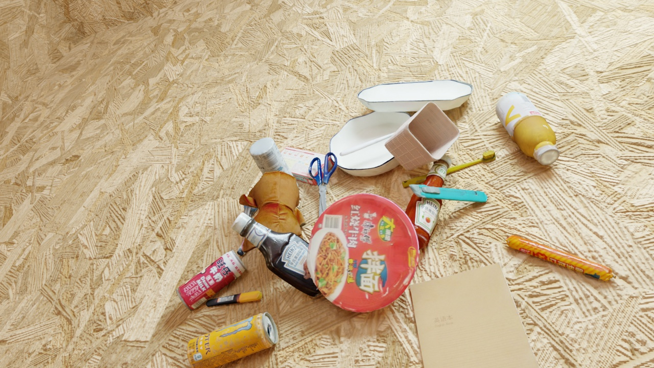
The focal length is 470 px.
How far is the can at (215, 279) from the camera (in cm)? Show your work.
Endpoints: (181, 301), (240, 258)
Physical size ≈ 14.3 cm
Apparent size = sqrt((240 - 181)^2 + (301 - 258)^2) = 73 px
Distance from the camera = focal length * physical size / apparent size = 470 * 14.3 / 73 = 92.1 cm
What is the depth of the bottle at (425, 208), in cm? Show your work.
Endpoints: (447, 156), (420, 249)
Physical size ≈ 17.9 cm
Apparent size = sqrt((447 - 420)^2 + (249 - 156)^2) = 97 px
Distance from the camera = focal length * physical size / apparent size = 470 * 17.9 / 97 = 86.7 cm
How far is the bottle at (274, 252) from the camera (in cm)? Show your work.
Endpoints: (232, 227), (319, 291)
Physical size ≈ 19.2 cm
Apparent size = sqrt((319 - 232)^2 + (291 - 227)^2) = 108 px
Distance from the camera = focal length * physical size / apparent size = 470 * 19.2 / 108 = 83.6 cm
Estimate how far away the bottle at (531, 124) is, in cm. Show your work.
Endpoints: (503, 96), (554, 162)
Physical size ≈ 16.0 cm
Apparent size = sqrt((554 - 503)^2 + (162 - 96)^2) = 83 px
Distance from the camera = focal length * physical size / apparent size = 470 * 16.0 / 83 = 90.6 cm
